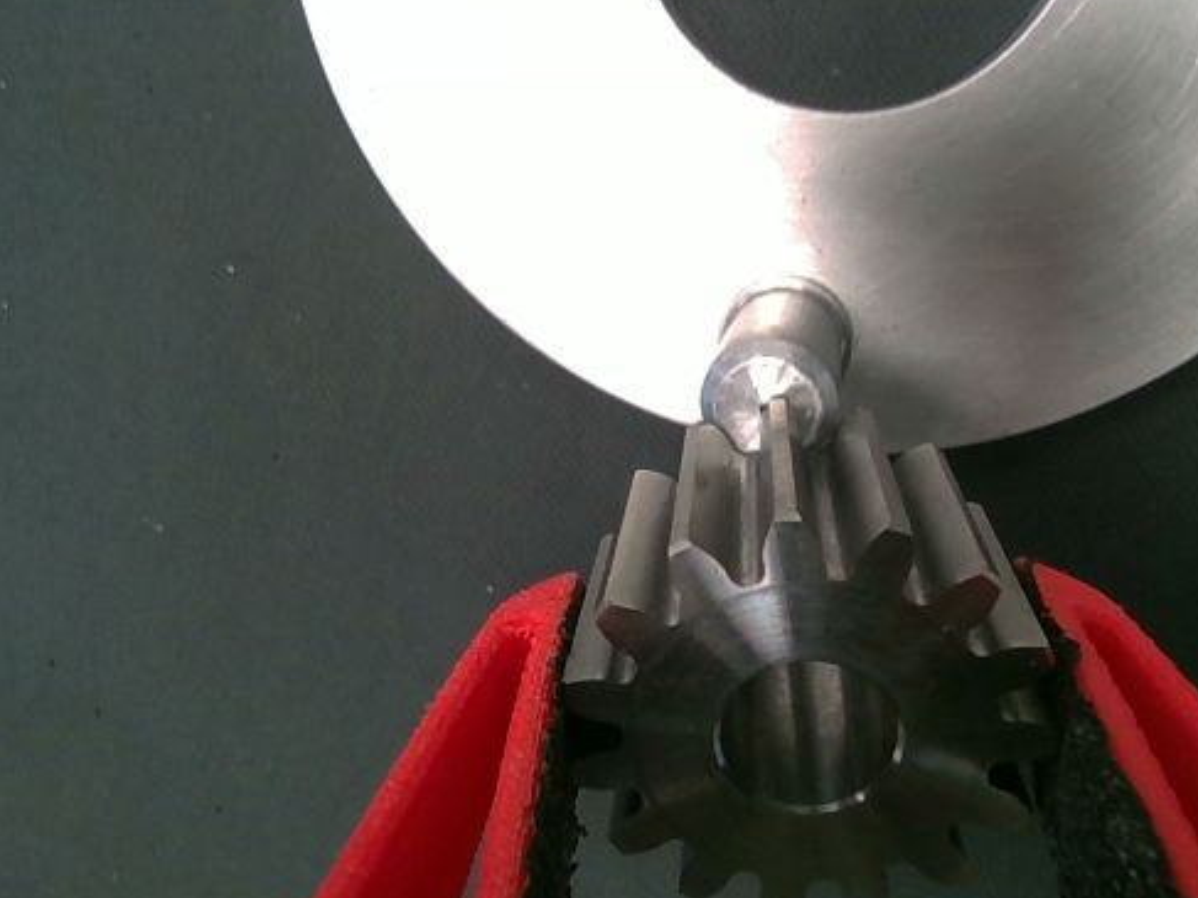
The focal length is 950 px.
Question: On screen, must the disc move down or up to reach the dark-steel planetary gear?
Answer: down

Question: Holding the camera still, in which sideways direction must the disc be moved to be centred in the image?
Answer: left

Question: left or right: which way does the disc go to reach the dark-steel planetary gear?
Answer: left

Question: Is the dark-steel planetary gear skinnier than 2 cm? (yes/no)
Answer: no

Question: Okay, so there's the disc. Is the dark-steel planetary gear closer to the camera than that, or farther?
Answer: closer

